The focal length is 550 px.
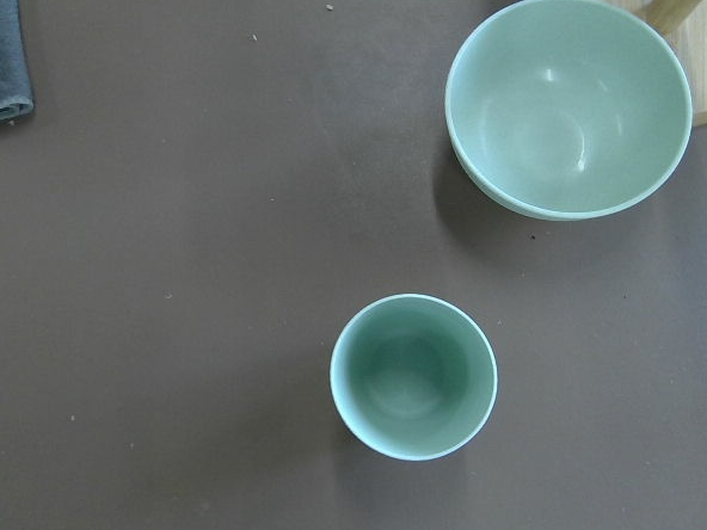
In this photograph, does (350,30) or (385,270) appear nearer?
(385,270)

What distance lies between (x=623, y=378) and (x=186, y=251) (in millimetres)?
283

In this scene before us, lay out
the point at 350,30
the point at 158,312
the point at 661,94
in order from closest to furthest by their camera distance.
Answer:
1. the point at 661,94
2. the point at 158,312
3. the point at 350,30

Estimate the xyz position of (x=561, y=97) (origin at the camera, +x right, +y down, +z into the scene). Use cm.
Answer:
(13.3, -10.7, 35.1)

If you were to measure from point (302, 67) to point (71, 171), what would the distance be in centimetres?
17.3

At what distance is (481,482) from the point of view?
32.5 cm

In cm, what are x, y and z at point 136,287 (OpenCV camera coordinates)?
(-14.0, 1.4, 35.8)

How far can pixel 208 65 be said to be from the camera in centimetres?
38.5

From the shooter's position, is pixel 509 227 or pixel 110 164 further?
pixel 110 164

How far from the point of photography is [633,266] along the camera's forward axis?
1.125 ft

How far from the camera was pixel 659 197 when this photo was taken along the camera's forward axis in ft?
1.15

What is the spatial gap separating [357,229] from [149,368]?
0.16m

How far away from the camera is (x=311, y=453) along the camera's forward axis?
334mm

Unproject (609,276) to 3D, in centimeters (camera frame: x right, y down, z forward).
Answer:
(15.9, 0.7, 34.3)

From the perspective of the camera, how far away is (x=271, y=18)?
1.275ft

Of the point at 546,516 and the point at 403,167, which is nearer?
the point at 546,516

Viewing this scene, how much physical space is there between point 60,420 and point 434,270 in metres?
0.25

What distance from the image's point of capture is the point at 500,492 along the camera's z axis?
0.32 meters

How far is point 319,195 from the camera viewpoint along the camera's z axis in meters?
0.36

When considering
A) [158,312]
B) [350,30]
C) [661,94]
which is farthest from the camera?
[350,30]

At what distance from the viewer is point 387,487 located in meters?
0.33

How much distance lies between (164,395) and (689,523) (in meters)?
0.32

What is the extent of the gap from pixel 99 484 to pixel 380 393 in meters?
0.18
